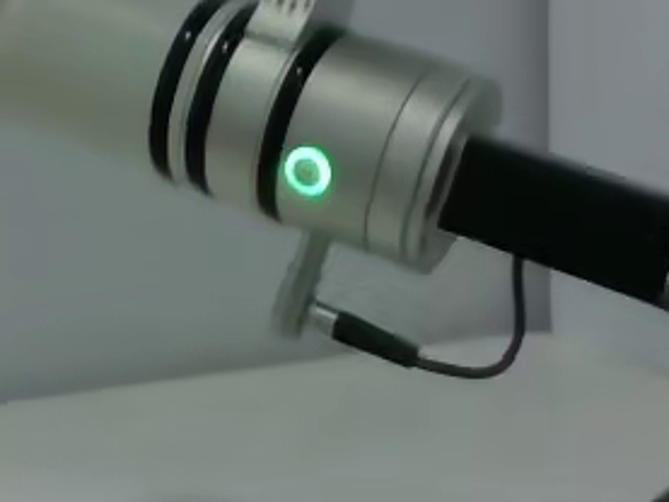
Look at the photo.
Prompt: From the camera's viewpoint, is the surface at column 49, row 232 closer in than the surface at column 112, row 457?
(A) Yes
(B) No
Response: B

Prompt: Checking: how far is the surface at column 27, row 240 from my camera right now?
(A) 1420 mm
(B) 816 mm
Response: B

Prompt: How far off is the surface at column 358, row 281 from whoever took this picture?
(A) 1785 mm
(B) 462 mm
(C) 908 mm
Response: C

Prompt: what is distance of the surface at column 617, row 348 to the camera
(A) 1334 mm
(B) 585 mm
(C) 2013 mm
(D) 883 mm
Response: D

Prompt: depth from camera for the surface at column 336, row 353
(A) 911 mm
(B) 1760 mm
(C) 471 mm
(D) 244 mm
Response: A

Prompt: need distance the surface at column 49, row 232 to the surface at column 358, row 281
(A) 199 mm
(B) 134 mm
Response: A

